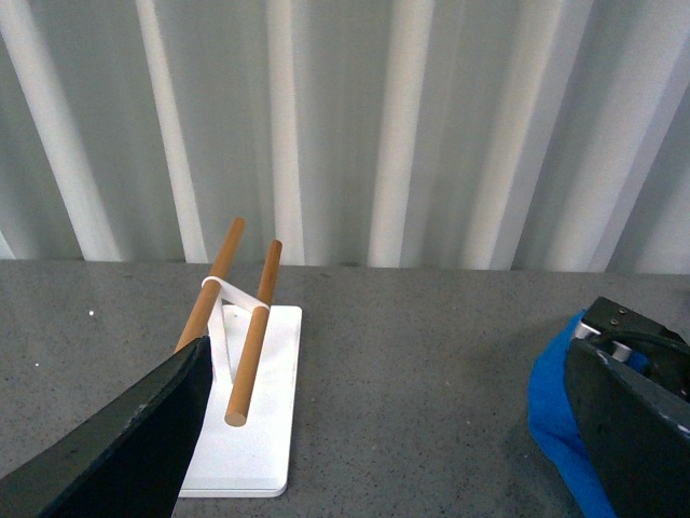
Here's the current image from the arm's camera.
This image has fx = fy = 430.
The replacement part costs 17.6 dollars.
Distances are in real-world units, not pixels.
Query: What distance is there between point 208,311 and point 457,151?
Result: Around 16.9 inches.
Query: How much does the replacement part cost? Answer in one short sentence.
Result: The replacement part costs 17.6 dollars.
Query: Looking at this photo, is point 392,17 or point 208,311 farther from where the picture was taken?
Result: Point 392,17.
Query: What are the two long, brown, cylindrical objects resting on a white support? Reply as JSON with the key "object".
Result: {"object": "rods"}
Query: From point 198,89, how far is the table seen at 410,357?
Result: Around 16.7 inches.
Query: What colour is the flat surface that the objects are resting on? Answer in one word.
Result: Grey
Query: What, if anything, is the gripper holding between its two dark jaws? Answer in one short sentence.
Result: The gripper is holding nothing between its jaws.
